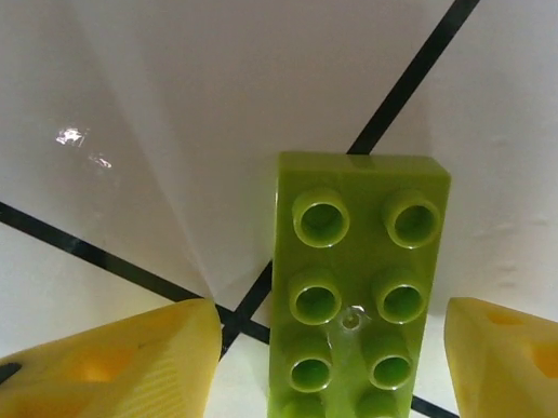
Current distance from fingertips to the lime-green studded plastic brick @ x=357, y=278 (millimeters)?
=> 19
